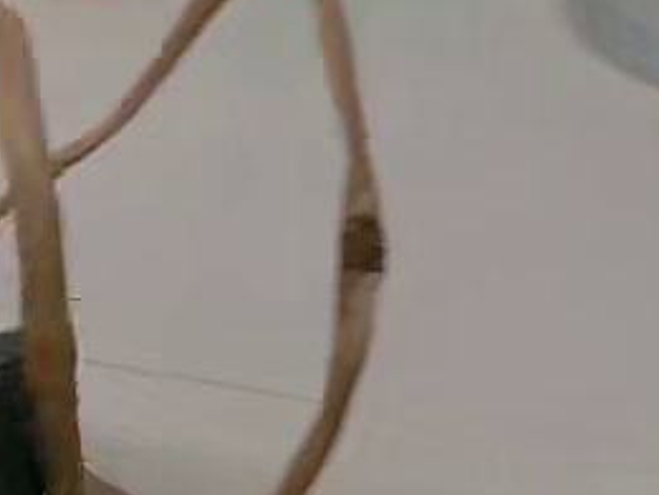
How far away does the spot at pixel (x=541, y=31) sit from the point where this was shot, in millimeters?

Roughly 594 millimeters from the viewpoint.

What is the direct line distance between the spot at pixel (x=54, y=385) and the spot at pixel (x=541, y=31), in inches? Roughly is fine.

They're about 21 inches apart.

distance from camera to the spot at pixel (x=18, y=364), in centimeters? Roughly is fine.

About 9 centimeters.

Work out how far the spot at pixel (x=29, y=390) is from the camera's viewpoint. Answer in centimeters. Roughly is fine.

The camera is 9 centimeters from the spot at pixel (x=29, y=390).

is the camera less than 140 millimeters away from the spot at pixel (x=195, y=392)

no

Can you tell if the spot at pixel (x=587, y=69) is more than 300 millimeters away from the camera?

yes

